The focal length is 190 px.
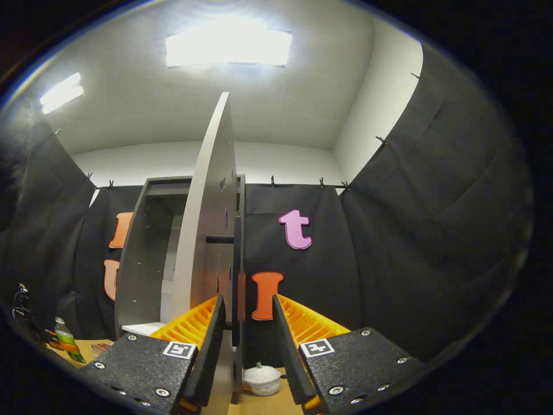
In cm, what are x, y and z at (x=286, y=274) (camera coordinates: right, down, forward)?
(6.3, 39.8, 92.6)

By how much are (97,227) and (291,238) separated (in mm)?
1119

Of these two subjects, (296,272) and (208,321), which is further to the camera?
(296,272)

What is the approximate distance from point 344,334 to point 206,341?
77 millimetres

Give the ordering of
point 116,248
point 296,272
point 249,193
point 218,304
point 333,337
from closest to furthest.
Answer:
point 333,337, point 218,304, point 116,248, point 296,272, point 249,193

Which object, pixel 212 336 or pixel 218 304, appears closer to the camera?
pixel 212 336

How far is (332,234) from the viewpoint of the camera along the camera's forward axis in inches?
43.50

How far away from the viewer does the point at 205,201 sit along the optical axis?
0.164 meters

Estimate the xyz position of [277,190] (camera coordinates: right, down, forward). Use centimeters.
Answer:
(0.8, -13.8, 132.6)

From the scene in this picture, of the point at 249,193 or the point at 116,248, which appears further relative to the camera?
the point at 249,193

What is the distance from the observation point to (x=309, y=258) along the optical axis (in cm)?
99.7

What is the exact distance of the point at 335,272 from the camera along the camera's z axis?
941 millimetres

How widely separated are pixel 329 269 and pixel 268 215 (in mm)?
534

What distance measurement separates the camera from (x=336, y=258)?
3.277ft

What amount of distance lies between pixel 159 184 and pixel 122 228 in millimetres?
538

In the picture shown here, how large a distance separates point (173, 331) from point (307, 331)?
0.081m

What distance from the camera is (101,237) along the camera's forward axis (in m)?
0.618

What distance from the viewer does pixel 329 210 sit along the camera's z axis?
4.042 feet

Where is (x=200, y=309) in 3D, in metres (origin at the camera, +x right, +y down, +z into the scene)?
(-0.052, 0.084, 0.105)

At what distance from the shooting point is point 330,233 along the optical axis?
111.1 centimetres

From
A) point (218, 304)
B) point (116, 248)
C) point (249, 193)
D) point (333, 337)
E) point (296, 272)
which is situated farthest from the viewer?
point (249, 193)

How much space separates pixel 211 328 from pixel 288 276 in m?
0.896

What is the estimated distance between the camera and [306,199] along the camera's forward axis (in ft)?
4.235
